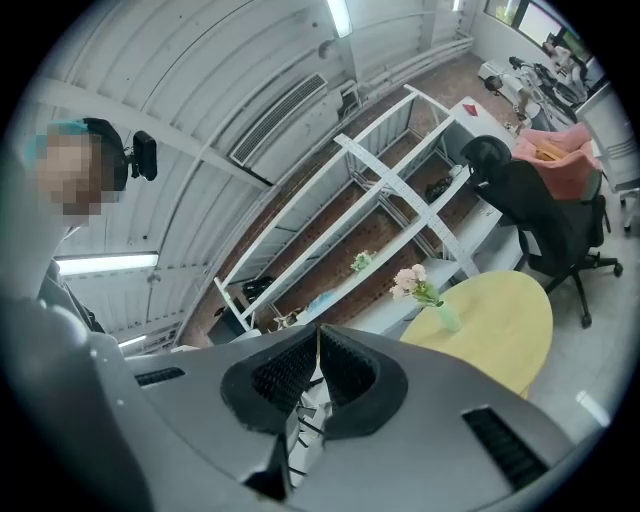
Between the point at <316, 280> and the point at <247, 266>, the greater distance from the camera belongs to the point at <316, 280>.
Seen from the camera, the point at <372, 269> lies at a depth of 108 centimetres.
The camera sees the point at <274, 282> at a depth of 129 centimetres.
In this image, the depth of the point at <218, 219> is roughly 200 centimetres.
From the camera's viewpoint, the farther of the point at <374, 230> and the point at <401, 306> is the point at <374, 230>.
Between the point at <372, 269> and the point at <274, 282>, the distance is 83 centimetres.
